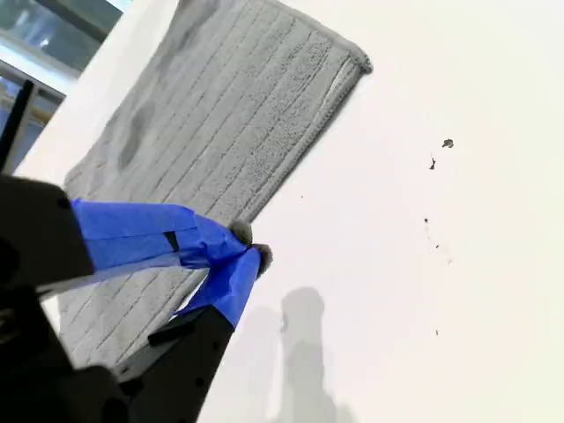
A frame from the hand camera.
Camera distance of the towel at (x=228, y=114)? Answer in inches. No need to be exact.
It's about 10 in away.
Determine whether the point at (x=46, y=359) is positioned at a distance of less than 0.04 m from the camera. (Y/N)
N.
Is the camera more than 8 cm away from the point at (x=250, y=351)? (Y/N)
Y.
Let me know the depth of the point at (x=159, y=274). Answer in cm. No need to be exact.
Estimated at 23 cm.
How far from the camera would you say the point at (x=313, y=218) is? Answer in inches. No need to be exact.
7 in.
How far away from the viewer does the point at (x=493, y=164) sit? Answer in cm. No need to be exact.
Roughly 13 cm from the viewpoint.
